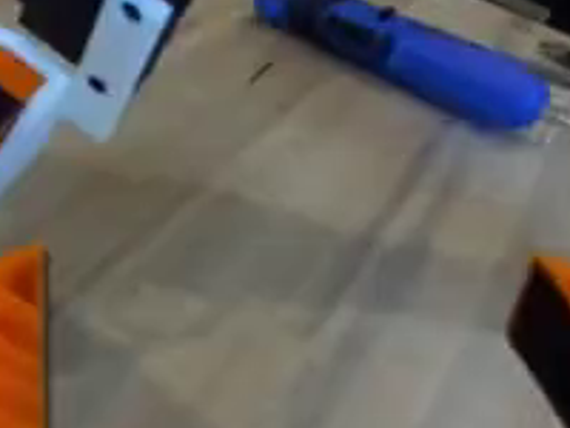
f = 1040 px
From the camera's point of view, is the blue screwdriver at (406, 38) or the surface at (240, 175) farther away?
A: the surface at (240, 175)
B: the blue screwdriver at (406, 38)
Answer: B
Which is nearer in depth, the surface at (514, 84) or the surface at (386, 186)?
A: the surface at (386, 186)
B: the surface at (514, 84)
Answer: A
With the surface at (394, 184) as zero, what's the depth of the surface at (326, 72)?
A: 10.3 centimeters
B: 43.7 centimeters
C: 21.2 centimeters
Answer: A
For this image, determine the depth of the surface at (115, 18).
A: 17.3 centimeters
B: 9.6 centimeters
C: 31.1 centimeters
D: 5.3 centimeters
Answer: C
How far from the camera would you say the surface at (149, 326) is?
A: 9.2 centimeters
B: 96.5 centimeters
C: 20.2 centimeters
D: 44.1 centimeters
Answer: D
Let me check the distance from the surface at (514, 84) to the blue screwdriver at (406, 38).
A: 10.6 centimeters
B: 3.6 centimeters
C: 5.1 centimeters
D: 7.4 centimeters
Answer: D
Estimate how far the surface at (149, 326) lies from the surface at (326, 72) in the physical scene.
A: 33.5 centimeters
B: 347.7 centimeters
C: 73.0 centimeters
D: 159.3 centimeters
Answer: A
